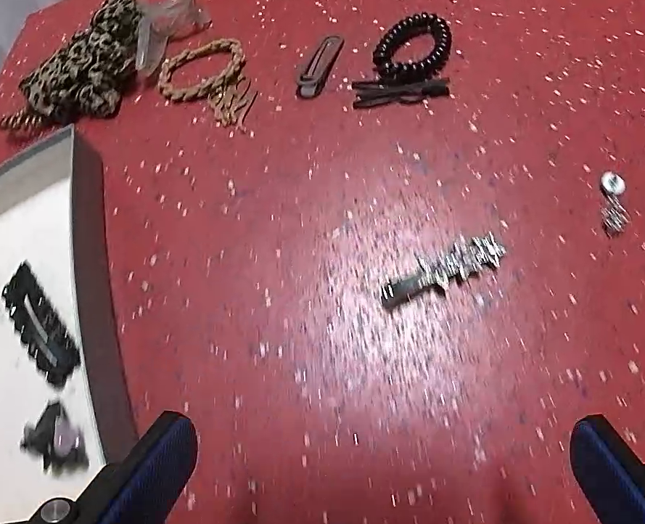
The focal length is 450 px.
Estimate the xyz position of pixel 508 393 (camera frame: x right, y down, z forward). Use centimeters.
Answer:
(8.1, 5.8, 17.9)

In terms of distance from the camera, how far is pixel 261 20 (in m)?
0.287

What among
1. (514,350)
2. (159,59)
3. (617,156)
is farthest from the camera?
(159,59)

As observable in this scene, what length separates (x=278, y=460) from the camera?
18.3cm

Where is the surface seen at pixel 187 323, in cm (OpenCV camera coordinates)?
(-6.6, 2.9, 21.1)

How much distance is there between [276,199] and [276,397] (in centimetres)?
9.8

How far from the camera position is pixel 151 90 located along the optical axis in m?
0.274

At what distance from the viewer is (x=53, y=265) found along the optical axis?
9.04 inches

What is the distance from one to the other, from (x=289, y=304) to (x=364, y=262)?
4.0 cm

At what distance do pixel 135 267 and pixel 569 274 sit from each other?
0.223 meters

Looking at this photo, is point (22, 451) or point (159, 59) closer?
point (22, 451)

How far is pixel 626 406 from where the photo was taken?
0.551ft

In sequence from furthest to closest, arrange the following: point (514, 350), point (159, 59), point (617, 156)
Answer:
point (159, 59) > point (617, 156) > point (514, 350)

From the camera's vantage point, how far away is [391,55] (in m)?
0.254

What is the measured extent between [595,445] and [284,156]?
0.201m

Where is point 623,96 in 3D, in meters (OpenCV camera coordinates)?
(0.192, -0.113, 0.231)

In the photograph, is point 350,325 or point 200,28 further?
point 200,28

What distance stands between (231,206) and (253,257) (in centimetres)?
3.2

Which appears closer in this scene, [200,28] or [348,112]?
[348,112]

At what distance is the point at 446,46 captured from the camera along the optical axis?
246 millimetres

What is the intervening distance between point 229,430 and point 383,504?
0.248 feet

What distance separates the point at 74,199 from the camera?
0.205m

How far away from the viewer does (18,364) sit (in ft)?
0.691
